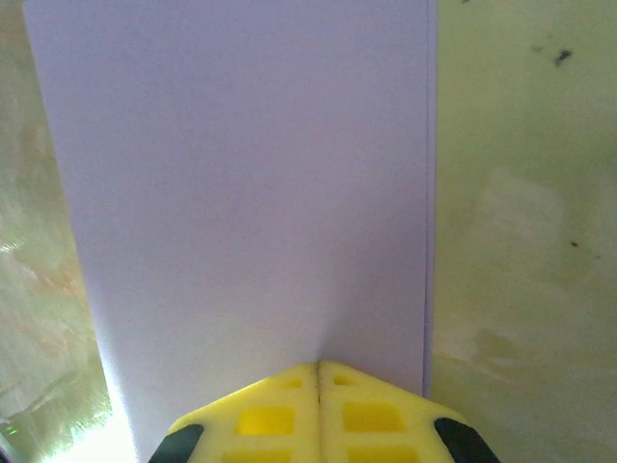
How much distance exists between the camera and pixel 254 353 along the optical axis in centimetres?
10.4

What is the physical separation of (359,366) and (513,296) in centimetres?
3.8

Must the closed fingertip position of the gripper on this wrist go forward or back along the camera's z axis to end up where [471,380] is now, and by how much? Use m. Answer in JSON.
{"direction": "back", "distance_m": 0.019}

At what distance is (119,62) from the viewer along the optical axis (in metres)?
0.103

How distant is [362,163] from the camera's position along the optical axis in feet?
0.239

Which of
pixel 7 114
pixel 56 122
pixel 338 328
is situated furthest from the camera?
pixel 7 114

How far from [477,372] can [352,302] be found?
28 millimetres

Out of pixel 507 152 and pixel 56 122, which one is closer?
pixel 507 152

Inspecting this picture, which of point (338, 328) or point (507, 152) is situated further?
point (338, 328)

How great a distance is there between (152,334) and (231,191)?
2.80 inches

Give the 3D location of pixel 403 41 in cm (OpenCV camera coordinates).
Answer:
(1.6, -3.3, 6.4)

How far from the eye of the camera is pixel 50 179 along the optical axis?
14.7cm

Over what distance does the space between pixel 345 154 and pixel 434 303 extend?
0.034 metres

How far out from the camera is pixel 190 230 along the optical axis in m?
0.105

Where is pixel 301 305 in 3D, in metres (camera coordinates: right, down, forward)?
(-0.002, 0.018, 0.090)

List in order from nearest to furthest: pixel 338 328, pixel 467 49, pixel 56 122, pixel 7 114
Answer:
pixel 467 49
pixel 338 328
pixel 56 122
pixel 7 114

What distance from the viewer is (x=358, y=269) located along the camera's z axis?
8.0 cm

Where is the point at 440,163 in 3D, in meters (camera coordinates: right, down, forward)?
(0.023, -0.012, 0.067)

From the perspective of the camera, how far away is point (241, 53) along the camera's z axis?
80 mm

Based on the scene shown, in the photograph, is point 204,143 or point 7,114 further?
point 7,114

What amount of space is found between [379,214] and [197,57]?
5.6cm

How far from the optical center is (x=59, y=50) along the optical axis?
0.117 m

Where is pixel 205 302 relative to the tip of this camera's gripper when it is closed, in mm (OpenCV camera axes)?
(-33, -16, 17)

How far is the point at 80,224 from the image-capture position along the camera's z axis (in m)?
0.140

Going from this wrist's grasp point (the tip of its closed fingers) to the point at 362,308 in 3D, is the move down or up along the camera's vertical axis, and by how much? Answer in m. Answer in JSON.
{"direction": "up", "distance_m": 0.020}

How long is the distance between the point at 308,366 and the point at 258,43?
0.233 ft

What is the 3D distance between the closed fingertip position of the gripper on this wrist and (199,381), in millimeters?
52
